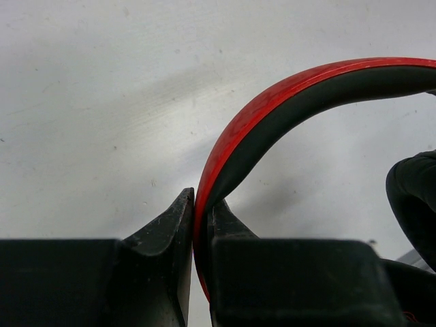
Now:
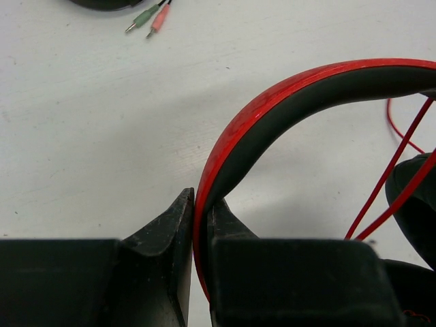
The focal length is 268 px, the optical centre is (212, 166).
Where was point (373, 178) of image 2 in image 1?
hidden
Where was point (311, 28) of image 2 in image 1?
out of view
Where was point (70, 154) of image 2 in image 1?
[64, 61]
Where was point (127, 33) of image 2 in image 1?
out of view
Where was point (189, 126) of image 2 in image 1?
[208, 25]
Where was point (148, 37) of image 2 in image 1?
out of view
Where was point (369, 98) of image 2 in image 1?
on the gripper
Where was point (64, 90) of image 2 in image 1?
out of view
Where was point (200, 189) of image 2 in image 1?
on the gripper
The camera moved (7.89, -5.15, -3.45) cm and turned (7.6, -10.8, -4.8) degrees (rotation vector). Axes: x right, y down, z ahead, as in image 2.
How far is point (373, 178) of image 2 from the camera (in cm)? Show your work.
Match in image 1: hidden, so can't triangulate
Depth ≈ 30.2 cm
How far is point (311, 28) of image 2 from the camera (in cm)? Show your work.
Match in image 1: out of view, so can't triangulate
Depth ≈ 31.1 cm
